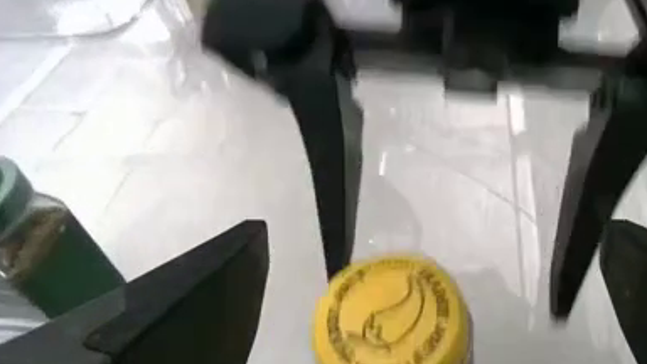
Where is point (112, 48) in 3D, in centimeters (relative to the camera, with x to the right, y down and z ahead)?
(-20.5, -13.2, 55.2)

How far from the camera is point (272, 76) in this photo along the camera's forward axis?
184 mm

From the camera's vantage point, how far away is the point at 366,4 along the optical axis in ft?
1.700

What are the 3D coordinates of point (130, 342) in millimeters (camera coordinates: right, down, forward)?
(-21, 18, 65)

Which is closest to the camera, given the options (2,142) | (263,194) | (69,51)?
(263,194)

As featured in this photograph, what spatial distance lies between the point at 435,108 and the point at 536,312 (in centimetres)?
17.6

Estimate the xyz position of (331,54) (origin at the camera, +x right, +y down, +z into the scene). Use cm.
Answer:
(0.3, -4.3, 18.4)

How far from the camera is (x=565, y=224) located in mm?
181

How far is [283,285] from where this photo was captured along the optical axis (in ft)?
1.045

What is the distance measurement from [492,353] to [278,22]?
7.43 inches

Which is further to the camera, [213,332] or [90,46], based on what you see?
[90,46]

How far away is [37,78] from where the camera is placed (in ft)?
1.752

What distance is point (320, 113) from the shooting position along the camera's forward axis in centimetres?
18.7

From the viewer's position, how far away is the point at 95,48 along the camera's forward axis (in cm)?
55.8

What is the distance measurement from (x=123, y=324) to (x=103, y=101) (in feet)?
1.498

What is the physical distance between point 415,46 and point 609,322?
0.179 metres

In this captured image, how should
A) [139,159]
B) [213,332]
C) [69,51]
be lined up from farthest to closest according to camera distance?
1. [69,51]
2. [139,159]
3. [213,332]

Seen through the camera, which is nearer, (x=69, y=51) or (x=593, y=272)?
(x=593, y=272)

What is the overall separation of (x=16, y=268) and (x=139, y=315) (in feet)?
0.723

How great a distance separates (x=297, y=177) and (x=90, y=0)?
1.334 ft

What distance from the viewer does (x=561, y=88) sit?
18.4cm

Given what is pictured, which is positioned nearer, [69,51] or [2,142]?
[2,142]

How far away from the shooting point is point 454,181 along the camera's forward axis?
0.348 meters
